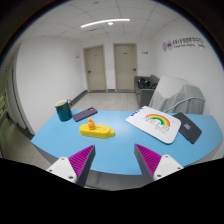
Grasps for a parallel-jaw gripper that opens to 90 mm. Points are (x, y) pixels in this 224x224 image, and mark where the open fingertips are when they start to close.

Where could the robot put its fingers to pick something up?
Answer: [[85, 122], [99, 123]]

